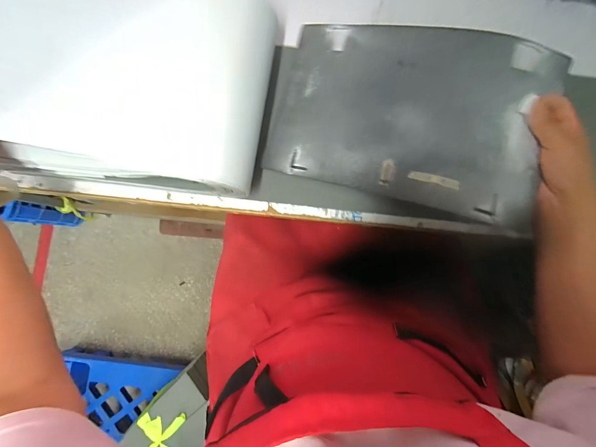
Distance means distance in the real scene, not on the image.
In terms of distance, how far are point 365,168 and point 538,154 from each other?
196 millimetres

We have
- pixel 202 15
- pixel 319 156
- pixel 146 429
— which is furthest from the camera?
pixel 146 429

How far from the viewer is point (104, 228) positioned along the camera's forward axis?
1.164m

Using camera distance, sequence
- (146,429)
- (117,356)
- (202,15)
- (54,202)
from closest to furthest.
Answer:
(202,15) → (146,429) → (54,202) → (117,356)

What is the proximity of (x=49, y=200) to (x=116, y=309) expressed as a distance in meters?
0.480

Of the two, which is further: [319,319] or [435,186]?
[319,319]

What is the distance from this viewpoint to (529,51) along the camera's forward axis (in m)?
0.317

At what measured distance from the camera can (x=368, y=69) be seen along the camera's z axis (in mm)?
363

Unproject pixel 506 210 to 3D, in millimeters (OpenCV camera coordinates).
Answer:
(245, -15, 318)

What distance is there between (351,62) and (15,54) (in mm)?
531

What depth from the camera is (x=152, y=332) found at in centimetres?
109.8

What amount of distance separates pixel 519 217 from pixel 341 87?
10.95 inches

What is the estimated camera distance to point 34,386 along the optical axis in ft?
0.847

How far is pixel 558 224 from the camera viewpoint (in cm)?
31.1

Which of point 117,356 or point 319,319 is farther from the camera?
point 117,356

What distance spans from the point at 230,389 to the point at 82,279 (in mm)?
1076

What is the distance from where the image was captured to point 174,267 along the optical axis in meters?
1.121

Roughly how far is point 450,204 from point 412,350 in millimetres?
188

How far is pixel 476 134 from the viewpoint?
12.45 inches

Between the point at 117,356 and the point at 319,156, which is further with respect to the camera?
the point at 117,356

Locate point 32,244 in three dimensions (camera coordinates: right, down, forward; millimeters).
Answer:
(-1095, 85, 1115)

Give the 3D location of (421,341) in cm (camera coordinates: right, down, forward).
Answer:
(16.5, 15.8, 36.2)

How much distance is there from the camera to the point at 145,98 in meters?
0.452
